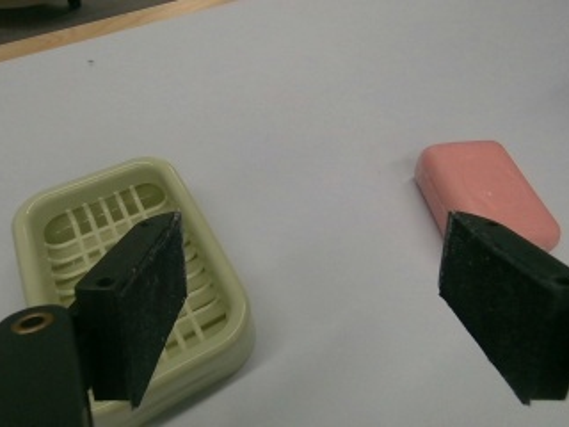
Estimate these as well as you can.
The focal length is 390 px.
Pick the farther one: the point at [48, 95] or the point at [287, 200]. The point at [48, 95]
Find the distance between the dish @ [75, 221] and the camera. About 20.3 centimetres
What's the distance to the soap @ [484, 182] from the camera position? About 21.8 centimetres
